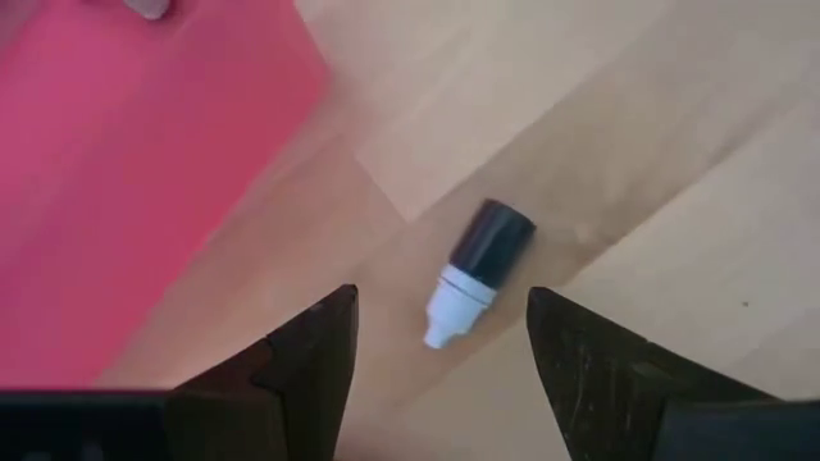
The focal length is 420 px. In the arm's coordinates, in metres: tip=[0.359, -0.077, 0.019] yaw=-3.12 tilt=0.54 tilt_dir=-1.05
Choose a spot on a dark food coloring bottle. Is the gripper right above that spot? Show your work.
Dark food coloring bottle: pixel (484, 264)
Where the gripper would land: (460, 298)
Gap right in the picture: about 0.008 m
Gap up in the picture: about 0.011 m
Picture right, in the arm's axes = (cos(yaw), sin(yaw)) = (cos(-3.12), sin(-3.12)) = (-1.000, -0.022)
Picture up, in the arm's axes = (-sin(yaw), cos(yaw)) = (0.022, -1.000)
Move = gap right * picture right + gap up * picture up = 0.008 * (-1.000, -0.022) + 0.011 * (0.022, -1.000) = (-0.008, -0.011) m
New position = tip + move = (0.359, -0.077) + (-0.008, -0.011) = (0.351, -0.088) m
Distance to move = sqrt((-0.008)^2 + (-0.011)^2) = 0.014 m
Lined up (within 0.02 m)? 0.014 < 0.02, so yes
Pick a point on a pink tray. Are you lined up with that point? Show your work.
Pink tray: pixel (142, 168)
Where the gripper would land: (460, 298)
Gap right in the picture: about -0.149 m
Gap up in the picture: about 0.055 m
Picture right, in the arm's axes = (cos(yaw), sin(yaw)) = (cos(-3.12), sin(-3.12)) = (-1.000, -0.022)
Picture up, in the arm's axes = (-sin(yaw), cos(yaw)) = (0.022, -1.000)
Move = gap right * picture right + gap up * picture up = -0.149 * (-1.000, -0.022) + 0.055 * (0.022, -1.000) = (0.150, -0.052) m
New position = tip + move = (0.359, -0.077) + (0.150, -0.052) = (0.509, -0.129) m
Distance to move = sqrt(0.150^2 + (-0.052)^2) = 0.159 m
Lined up (within 0.02 m)? 0.159 >= 0.02, so no
